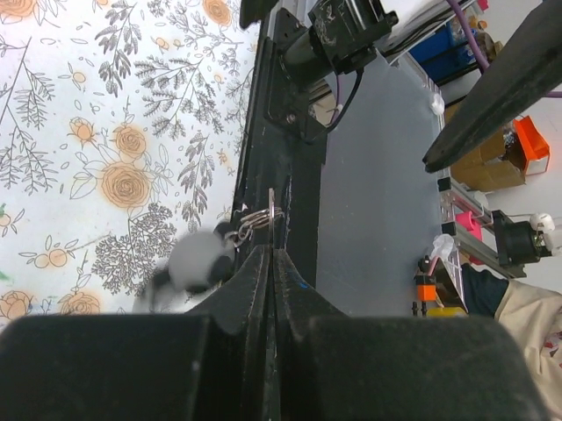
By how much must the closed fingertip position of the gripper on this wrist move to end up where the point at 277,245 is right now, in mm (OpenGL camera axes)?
(6, -18, -243)

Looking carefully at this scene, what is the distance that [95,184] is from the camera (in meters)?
0.274

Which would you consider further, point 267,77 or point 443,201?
point 443,201

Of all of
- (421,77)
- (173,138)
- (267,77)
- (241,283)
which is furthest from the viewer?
(421,77)

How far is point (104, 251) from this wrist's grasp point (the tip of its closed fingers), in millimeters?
177

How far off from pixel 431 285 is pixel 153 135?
508 mm

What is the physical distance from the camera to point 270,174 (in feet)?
1.354

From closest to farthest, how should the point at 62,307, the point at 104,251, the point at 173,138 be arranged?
the point at 62,307
the point at 104,251
the point at 173,138

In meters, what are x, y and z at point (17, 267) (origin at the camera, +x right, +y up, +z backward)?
(-0.173, -0.036, -0.229)

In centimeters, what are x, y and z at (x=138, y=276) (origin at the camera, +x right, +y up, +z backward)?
(-11.1, -5.2, -28.1)

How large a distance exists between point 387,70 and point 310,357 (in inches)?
31.08

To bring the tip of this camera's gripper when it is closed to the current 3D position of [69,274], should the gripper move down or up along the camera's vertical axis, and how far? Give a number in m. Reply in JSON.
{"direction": "down", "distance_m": 0.026}

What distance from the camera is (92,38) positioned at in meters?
0.301

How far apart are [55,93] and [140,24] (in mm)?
122

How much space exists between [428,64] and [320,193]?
247.3 centimetres

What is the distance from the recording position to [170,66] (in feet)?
1.150

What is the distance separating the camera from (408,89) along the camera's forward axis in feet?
2.541

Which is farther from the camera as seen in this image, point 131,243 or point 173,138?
point 173,138

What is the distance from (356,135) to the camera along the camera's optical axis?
0.569 meters

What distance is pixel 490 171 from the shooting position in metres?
1.934

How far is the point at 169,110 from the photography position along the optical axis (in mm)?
338

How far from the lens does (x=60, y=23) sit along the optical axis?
0.285 metres

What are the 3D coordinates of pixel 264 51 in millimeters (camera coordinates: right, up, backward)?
(-12, 213, -448)

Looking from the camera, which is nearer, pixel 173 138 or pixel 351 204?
pixel 173 138

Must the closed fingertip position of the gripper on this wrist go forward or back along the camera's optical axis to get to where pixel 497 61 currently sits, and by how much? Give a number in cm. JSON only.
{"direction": "back", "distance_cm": 3.9}

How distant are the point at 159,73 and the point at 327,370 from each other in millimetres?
364

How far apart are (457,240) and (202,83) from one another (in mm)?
618
